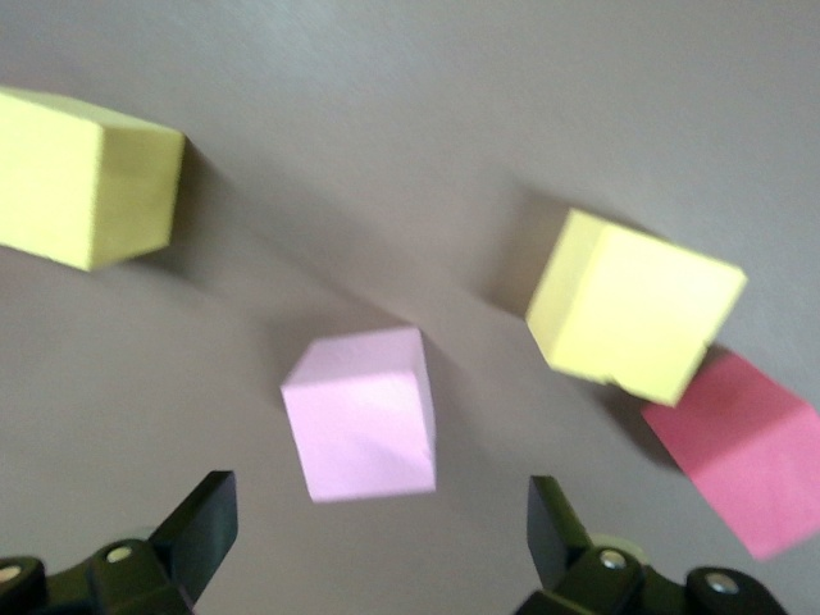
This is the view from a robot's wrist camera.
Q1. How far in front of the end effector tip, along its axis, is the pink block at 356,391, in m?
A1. 0.053

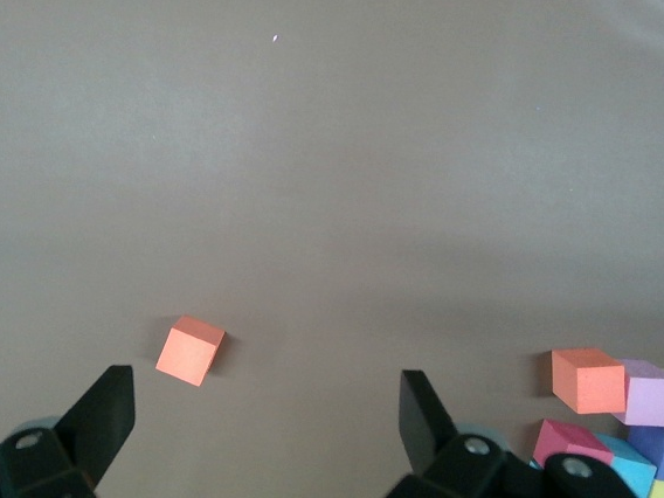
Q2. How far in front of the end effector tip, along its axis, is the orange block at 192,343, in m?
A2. 0.402

